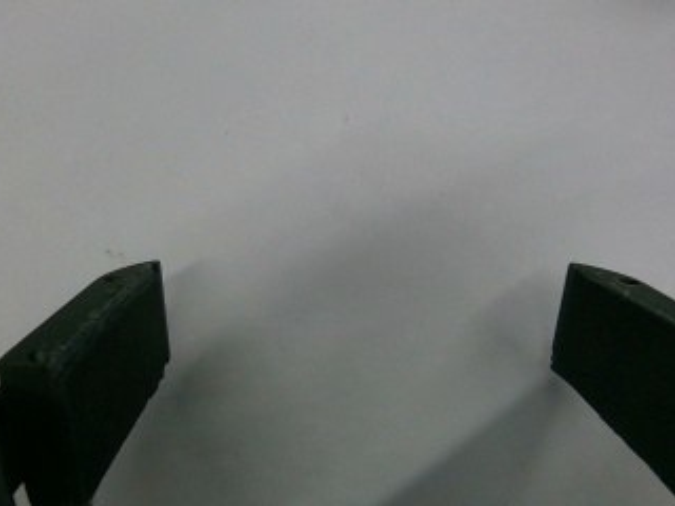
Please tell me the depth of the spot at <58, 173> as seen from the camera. 13.4cm
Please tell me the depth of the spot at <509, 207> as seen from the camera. 12.5cm
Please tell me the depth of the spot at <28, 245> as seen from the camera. 12.5cm
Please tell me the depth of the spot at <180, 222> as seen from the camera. 12.7cm
